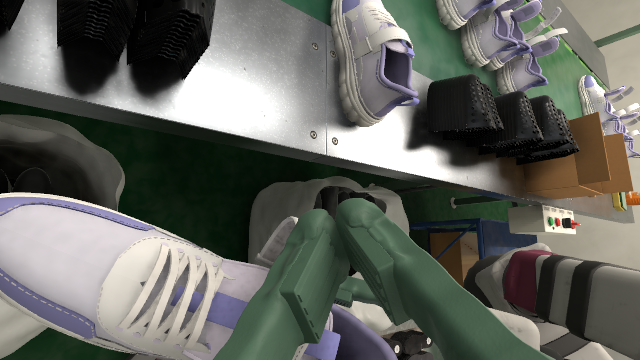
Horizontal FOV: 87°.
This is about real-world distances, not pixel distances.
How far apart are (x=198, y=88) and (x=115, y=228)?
0.232 metres

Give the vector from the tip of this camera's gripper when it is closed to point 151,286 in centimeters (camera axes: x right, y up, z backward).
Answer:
(-8.0, -2.4, -1.0)

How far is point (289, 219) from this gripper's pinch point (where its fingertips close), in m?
0.042

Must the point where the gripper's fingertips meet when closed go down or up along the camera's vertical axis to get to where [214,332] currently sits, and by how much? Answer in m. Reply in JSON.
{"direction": "down", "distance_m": 0.046}

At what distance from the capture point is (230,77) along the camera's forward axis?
37.5 centimetres

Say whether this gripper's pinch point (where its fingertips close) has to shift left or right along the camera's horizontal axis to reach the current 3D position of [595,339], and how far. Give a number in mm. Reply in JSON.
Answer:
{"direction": "right", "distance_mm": 159}

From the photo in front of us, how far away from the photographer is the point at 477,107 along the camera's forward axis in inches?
21.91

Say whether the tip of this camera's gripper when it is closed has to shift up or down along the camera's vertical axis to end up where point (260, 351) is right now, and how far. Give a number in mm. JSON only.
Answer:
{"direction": "down", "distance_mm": 22}

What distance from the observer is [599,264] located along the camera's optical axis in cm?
22.0

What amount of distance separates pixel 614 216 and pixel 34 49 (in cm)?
182.3

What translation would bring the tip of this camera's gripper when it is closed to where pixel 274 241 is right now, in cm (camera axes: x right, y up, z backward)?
(-3.4, -1.2, -5.1)

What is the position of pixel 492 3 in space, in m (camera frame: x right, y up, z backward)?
(0.333, 0.341, -0.653)

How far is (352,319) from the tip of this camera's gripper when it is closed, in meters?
0.089

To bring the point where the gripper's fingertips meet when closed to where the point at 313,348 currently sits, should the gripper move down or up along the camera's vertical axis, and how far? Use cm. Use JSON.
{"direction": "down", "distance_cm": 5.6}

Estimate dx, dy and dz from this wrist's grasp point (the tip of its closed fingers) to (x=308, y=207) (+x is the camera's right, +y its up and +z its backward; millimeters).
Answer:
(-39, -52, -763)

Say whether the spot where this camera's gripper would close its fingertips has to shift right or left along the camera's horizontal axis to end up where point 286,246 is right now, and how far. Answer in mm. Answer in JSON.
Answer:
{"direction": "left", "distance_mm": 21}

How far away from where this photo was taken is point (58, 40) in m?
0.271

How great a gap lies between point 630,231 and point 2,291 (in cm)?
288.5

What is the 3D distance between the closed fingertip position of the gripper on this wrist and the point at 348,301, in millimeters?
81

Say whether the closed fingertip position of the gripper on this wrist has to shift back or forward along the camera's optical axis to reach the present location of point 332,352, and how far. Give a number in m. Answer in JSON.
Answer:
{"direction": "forward", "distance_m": 0.022}
